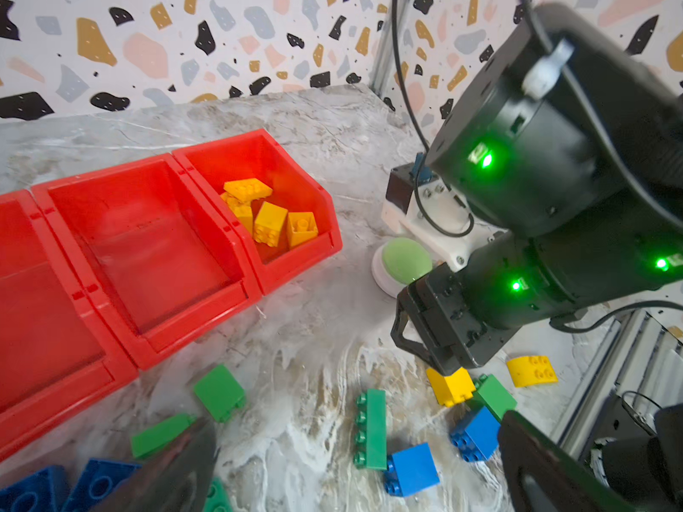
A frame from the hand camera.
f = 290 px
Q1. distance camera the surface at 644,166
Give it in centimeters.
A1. 10 cm.

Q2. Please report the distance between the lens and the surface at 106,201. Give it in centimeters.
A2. 32 cm.

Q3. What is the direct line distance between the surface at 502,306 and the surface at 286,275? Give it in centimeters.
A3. 23 cm.

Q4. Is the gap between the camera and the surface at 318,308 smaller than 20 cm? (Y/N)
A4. N.

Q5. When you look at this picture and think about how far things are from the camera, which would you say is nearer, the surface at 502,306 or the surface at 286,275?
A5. The surface at 502,306.

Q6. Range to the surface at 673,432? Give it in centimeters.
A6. 24 cm.

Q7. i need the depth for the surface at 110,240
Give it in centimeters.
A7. 34 cm.

